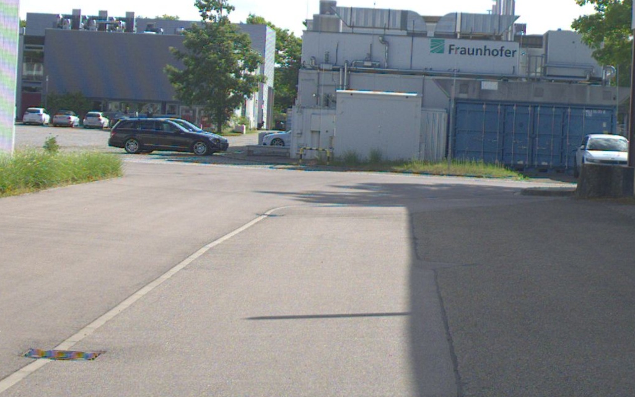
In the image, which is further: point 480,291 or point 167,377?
point 480,291

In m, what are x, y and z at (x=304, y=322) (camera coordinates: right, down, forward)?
(-0.10, 0.98, 16.78)

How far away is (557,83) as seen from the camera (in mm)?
77289

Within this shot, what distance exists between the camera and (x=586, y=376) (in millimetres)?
13206

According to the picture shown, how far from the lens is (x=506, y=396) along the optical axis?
12054mm

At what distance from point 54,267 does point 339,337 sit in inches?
246

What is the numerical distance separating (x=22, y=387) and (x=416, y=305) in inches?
244

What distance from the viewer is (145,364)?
1401 centimetres

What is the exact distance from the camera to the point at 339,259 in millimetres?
24041

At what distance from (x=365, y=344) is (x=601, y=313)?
3.38 metres

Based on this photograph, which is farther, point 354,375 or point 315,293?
point 315,293

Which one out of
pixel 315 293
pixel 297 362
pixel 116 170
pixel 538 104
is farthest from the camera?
pixel 538 104

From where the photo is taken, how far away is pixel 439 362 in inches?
549

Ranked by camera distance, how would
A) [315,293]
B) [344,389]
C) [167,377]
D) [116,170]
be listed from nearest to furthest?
[344,389] → [167,377] → [315,293] → [116,170]

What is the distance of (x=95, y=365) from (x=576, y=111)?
212 ft

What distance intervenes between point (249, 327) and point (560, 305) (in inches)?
138

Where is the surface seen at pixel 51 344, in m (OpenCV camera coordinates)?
(-1.86, 1.01, 14.94)

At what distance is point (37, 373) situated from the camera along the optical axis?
43.9 feet

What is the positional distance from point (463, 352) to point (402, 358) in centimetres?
55

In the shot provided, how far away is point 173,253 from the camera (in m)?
24.2

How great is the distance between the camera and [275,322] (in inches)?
661

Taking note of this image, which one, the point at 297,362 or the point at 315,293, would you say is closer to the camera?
the point at 297,362

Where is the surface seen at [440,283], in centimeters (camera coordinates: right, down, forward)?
(121, 84, 2092)
